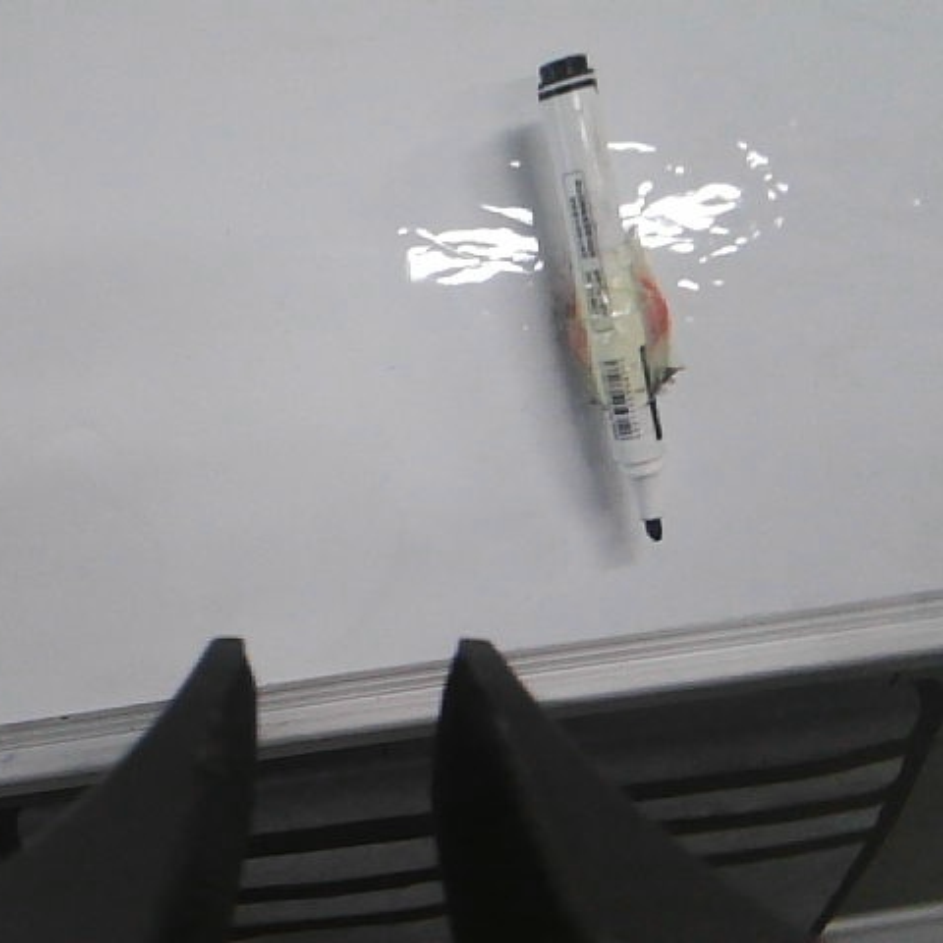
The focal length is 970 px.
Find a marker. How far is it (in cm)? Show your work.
Pixel: (619, 325)
Opposite edges: (565, 59), (661, 537)
Size in the image = sqrt((661 - 565)^2 + (537 - 59)^2) = 488 px
True size ≈ 13.6 cm
Distance from the camera = focal length * true size / size in the image = 970 * 13.6 / 488 = 27.0 cm
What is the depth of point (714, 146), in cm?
28.3
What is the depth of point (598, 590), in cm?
30.5
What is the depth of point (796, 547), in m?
0.30
